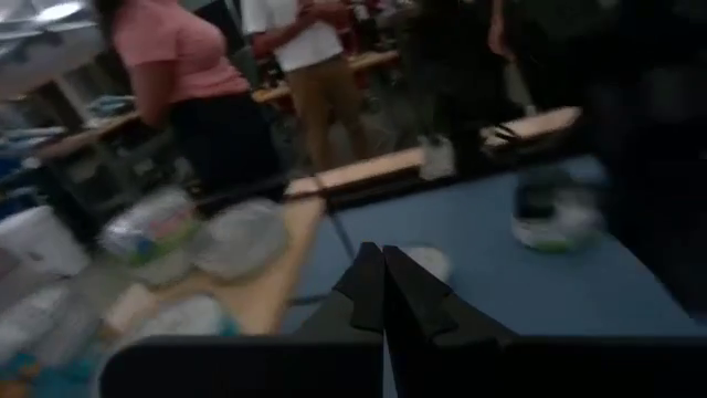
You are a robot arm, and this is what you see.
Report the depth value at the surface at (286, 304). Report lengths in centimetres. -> 27.0 cm
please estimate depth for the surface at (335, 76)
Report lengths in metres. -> 2.289 m
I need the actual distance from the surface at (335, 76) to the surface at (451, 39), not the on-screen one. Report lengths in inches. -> 75.5 in
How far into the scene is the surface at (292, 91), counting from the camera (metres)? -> 2.343 m
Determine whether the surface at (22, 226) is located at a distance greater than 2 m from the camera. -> yes
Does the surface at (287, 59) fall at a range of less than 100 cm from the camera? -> no
